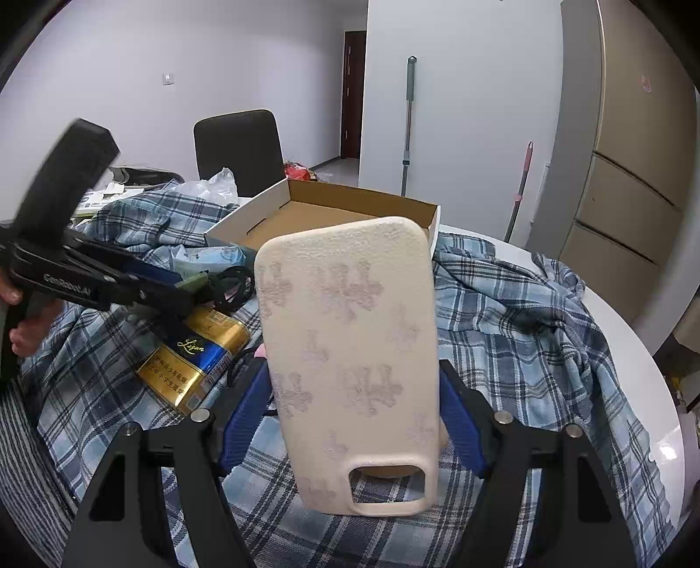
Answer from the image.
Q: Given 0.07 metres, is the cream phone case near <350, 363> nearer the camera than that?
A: no
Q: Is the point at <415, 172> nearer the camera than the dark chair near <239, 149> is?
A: no
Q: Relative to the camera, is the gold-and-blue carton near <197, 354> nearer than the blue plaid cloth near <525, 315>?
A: yes
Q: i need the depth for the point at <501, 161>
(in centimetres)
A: I'd estimate 100.2 centimetres.
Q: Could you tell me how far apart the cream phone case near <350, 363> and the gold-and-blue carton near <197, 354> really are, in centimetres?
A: They're about 13.3 centimetres apart.
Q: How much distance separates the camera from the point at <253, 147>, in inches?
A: 36.1 inches or so.
